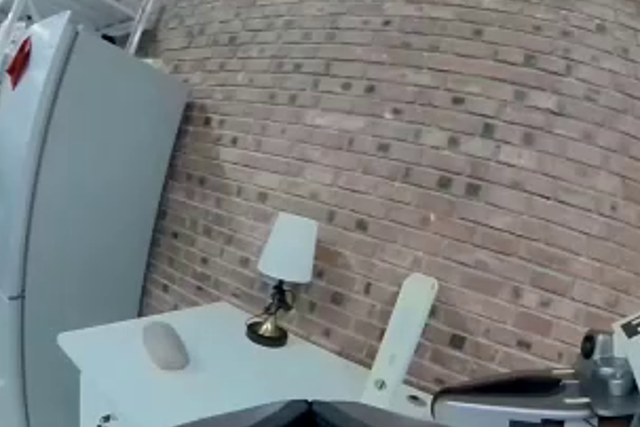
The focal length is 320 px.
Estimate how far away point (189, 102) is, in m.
1.236
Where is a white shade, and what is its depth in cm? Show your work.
Pixel: (290, 248)
Edge pixels: (283, 279), (292, 214)
Size in pixels = sqrt((292 - 283)^2 + (279 - 214)^2) = 66 px
Real size ≈ 17.8 cm
Depth = focal length * real size / size in pixels = 320 * 17.8 / 66 = 86.3 cm
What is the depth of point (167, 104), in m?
1.080
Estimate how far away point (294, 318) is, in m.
1.035
